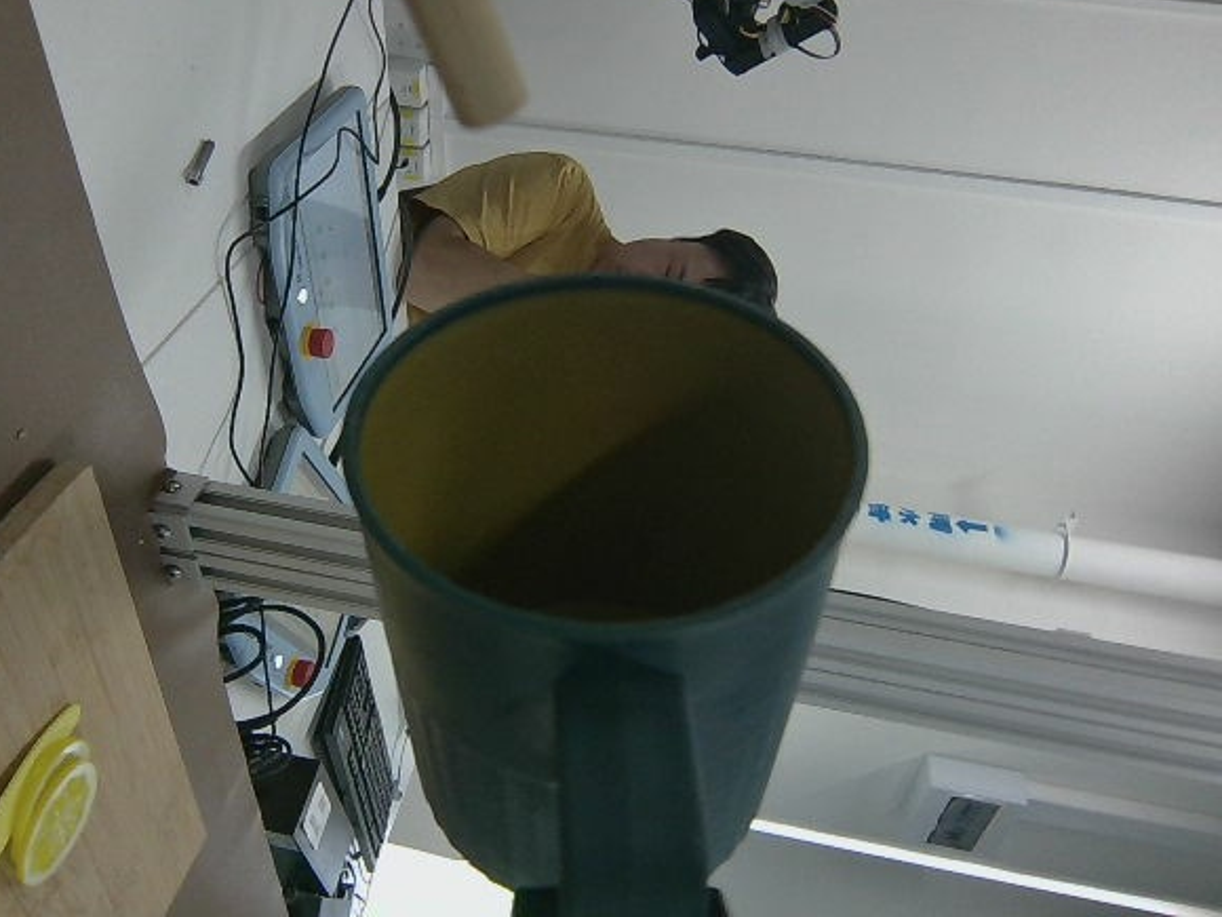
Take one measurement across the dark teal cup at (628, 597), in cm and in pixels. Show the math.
Physical size: about 6.2 cm
Endpoints: (380, 597), (822, 597)
Size in pixels = 822 - 380 = 442 px
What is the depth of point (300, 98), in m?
0.903
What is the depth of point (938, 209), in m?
2.345
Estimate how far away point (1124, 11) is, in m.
2.020
